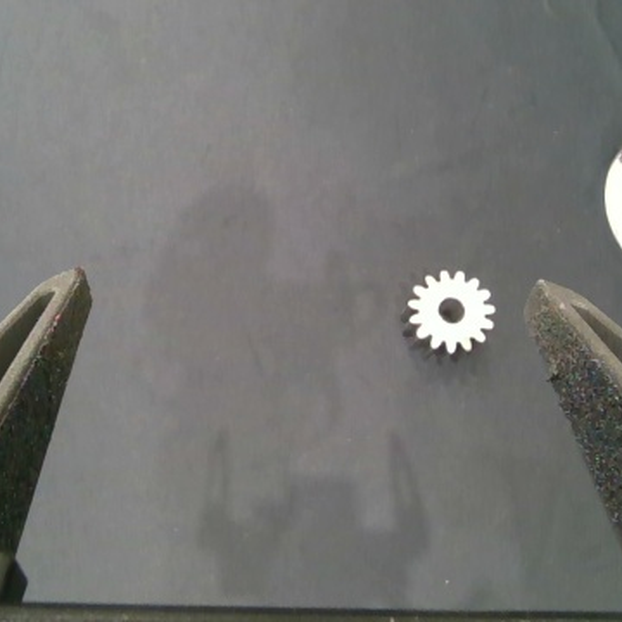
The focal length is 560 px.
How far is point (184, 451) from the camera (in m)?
0.347
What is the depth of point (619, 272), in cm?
35.8
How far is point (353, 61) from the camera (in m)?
0.409
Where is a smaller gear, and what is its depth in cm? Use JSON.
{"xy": [453, 322], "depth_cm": 34.4}
